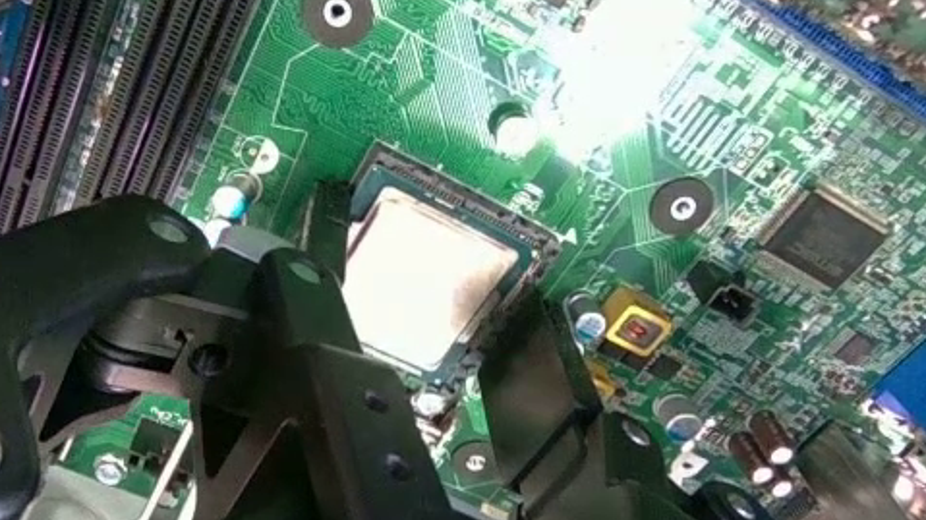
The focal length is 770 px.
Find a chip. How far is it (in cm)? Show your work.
Position in the image: (822, 236)
Edge pixels: (801, 272), (848, 201)
Span in pixels = √((848 - 801)² + (272 - 201)²) = 85 px
Physical span ≈ 1.6 cm
Depth = focal length · physical span / span in pixels = 770 · 1.6 / 85 = 14.5 cm
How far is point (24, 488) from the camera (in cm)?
6.4
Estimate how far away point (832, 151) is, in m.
0.142
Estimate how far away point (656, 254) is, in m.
0.154
